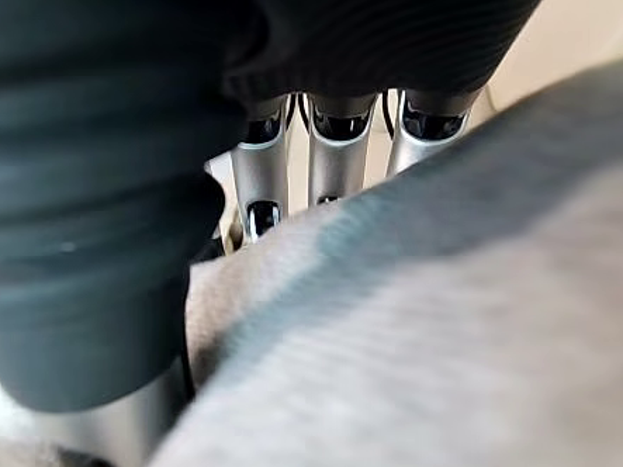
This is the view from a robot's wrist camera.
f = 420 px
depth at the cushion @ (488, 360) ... 5.1 centimeters
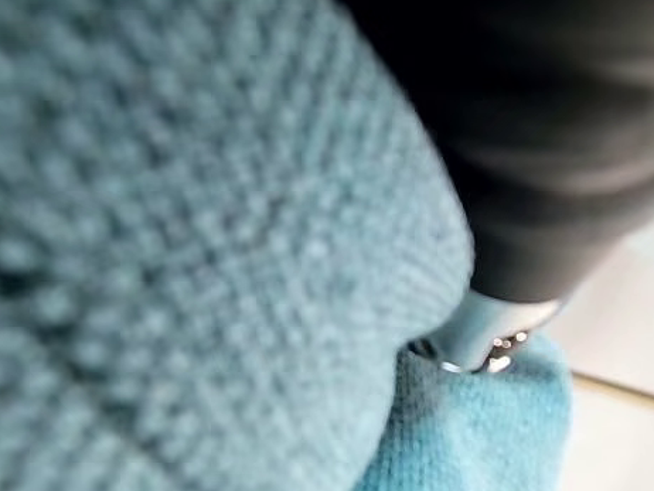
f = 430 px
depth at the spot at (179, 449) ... 5.0 centimeters
